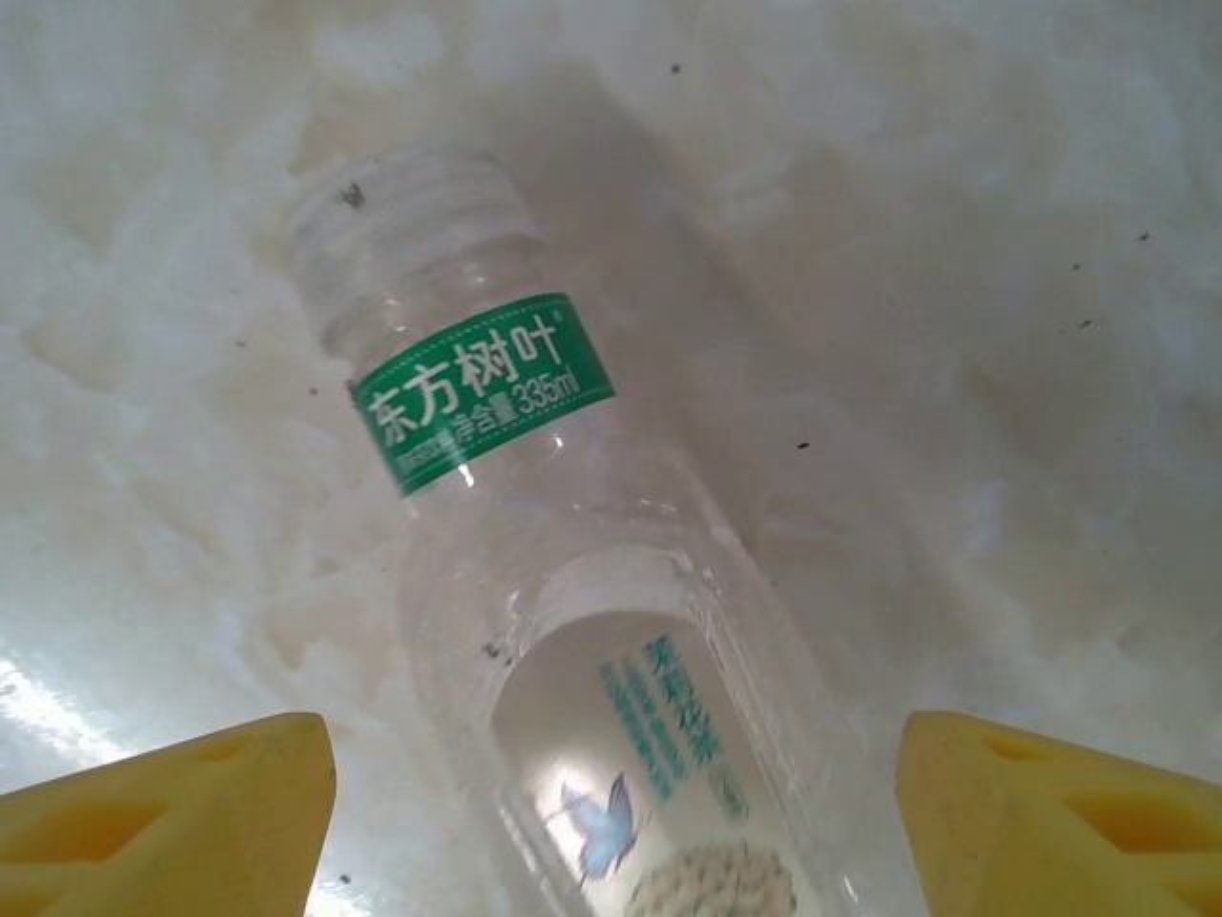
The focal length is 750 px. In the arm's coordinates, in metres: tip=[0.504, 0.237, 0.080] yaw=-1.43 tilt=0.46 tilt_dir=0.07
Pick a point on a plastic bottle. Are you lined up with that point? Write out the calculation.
Plastic bottle: pixel (646, 740)
Where the gripper would land: (614, 732)
Offset right in the picture: about 0.004 m
Offset up in the picture: about -0.002 m
Picture right, in the arm's axes = (cos(yaw), sin(yaw)) = (cos(-1.43), sin(-1.43)) = (0.140, -0.990)
Picture up, in the arm's axes = (-sin(yaw), cos(yaw)) = (0.990, 0.140)
Move = offset right * picture right + offset up * picture up = 0.004 * (0.140, -0.990) + (-0.002) * (0.990, 0.140) = (-0.001, -0.004) m
Target = tip + move = (0.504, 0.237) + (-0.001, -0.004) = (0.503, 0.233) m
Distance to move = sqrt((-0.001)^2 + (-0.004)^2) = 0.004 m
Lined up (within 0.02 m)? 0.004 < 0.02, so yes
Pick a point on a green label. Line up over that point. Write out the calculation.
Green label: pixel (516, 367)
Where the gripper would land: (614, 732)
Offset right in the picture: about -0.014 m
Offset up in the picture: about 0.049 m
Picture right, in the arm's axes = (cos(yaw), sin(yaw)) = (cos(-1.43), sin(-1.43)) = (0.140, -0.990)
Picture up, in the arm's axes = (-sin(yaw), cos(yaw)) = (0.990, 0.140)
Move = offset right * picture right + offset up * picture up = -0.014 * (0.140, -0.990) + 0.049 * (0.990, 0.140) = (0.047, 0.021) m
Target = tip + move = (0.504, 0.237) + (0.047, 0.021) = (0.551, 0.258) m
Distance to move = sqrt(0.047^2 + 0.021^2) = 0.051 m
Lined up before moving (within 0.02 m)? 0.051 >= 0.02, so no
